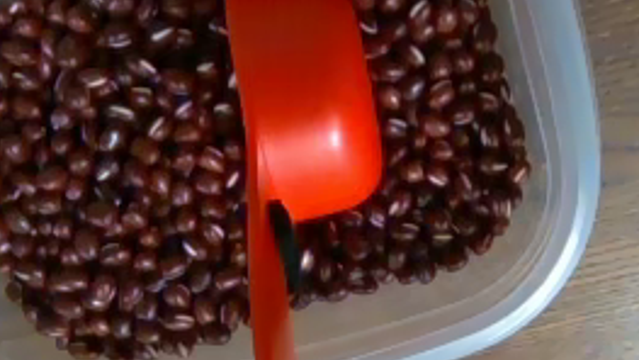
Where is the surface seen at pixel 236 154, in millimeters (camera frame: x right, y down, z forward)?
(-19, -6, 195)

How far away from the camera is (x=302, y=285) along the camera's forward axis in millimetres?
200

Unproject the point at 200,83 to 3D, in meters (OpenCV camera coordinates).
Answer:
(-0.027, -0.022, 0.192)

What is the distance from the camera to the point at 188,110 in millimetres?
193

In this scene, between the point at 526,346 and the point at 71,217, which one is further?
the point at 526,346

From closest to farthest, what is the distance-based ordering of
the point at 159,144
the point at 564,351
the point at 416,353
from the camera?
the point at 416,353
the point at 159,144
the point at 564,351

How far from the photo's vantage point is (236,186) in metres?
0.198

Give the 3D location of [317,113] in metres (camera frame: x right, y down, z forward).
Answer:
(0.000, -0.014, 0.170)

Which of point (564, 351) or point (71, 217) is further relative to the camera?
point (564, 351)

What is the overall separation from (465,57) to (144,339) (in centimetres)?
10.5

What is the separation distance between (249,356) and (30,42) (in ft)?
0.296

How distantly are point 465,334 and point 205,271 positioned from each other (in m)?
0.067

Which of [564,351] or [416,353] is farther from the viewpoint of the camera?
[564,351]

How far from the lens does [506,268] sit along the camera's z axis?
0.179m

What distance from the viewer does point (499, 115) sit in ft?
0.613

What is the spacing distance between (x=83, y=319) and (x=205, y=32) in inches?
3.07

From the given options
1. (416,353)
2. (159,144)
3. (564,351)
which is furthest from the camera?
(564,351)

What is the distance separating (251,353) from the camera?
19.9 cm

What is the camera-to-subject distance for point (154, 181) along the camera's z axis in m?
0.194

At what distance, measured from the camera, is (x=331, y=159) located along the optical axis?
0.174 metres

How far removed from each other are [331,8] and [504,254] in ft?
0.224

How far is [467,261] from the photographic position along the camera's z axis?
7.58 inches

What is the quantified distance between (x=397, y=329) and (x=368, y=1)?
0.246 ft
